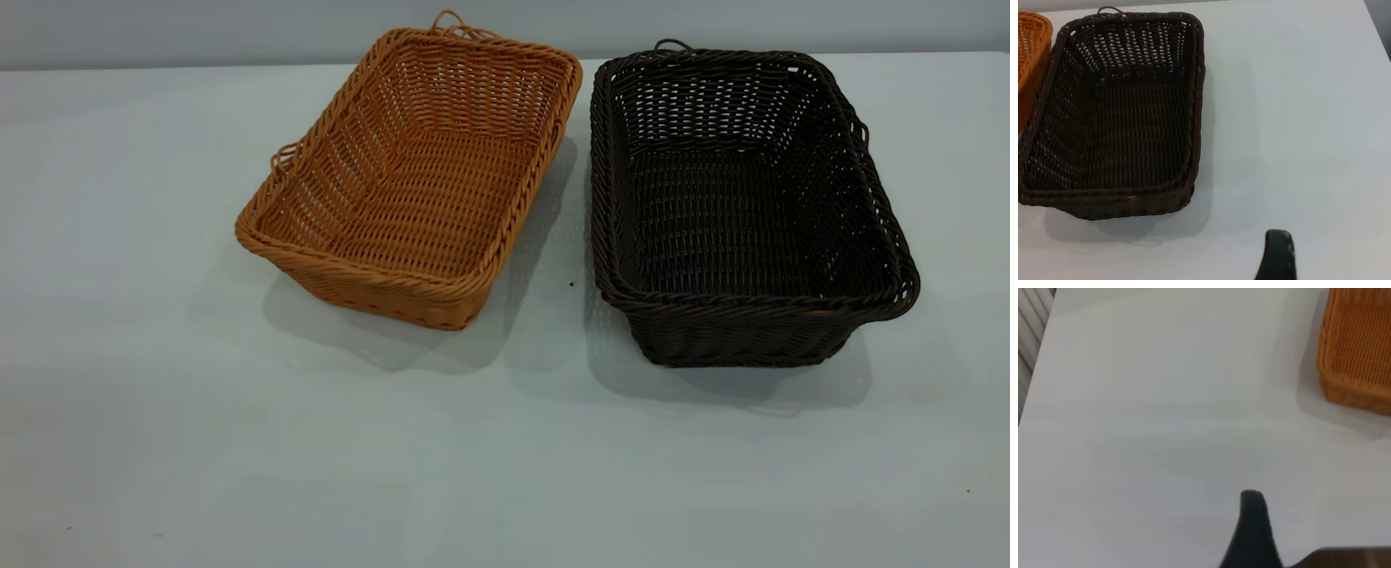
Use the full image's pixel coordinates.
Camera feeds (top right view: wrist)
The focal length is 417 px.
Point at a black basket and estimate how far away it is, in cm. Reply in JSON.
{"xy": [1120, 114], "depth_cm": 60.3}
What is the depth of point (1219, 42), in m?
0.686
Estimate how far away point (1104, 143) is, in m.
0.574
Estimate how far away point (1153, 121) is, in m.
0.595
